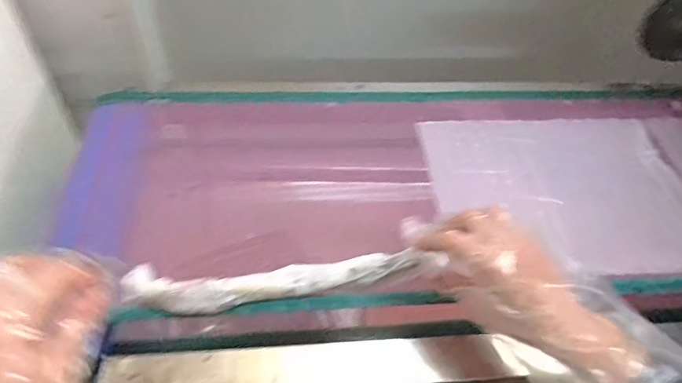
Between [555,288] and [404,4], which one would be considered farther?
[404,4]

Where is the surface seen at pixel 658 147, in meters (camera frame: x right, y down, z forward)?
(0.378, -0.052, 0.583)

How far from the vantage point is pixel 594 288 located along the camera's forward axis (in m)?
0.369

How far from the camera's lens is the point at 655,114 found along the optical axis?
0.610 m

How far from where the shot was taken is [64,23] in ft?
2.265

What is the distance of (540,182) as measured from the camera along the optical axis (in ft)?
1.783

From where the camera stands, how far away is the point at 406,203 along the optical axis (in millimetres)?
746

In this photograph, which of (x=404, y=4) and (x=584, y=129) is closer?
(x=584, y=129)

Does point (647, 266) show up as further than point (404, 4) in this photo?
No

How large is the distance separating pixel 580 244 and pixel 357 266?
23.7 centimetres

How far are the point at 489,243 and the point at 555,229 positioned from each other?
0.187m

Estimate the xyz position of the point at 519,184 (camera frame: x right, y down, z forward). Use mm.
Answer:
(199, -7, 544)

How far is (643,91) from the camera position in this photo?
0.656 meters

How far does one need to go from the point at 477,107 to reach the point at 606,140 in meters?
0.159

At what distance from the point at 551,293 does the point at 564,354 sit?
4.1 cm

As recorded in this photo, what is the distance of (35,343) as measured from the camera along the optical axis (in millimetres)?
249

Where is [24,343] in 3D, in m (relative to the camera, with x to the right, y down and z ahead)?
(-0.159, 0.076, 0.245)

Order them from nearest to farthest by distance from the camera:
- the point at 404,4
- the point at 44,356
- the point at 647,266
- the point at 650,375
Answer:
the point at 44,356
the point at 650,375
the point at 647,266
the point at 404,4

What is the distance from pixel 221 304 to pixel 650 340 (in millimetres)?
325

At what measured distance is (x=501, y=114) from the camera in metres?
0.626

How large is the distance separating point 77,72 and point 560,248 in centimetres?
69.3

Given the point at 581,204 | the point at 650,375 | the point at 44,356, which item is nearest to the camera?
the point at 44,356

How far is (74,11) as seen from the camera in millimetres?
686
